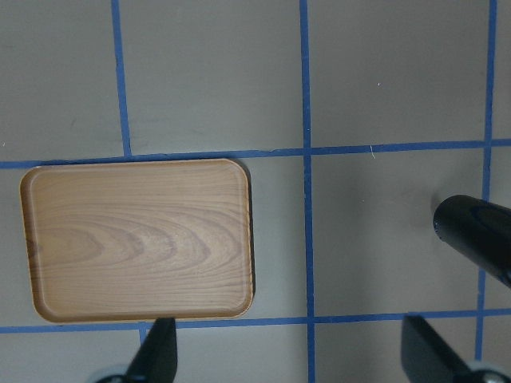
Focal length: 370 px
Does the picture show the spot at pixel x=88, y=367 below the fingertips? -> Yes.
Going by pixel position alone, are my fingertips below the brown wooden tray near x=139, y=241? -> Yes.
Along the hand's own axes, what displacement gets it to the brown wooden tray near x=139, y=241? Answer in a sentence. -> You'd move 0.179 meters left, 0.050 meters down and 0.349 meters forward.
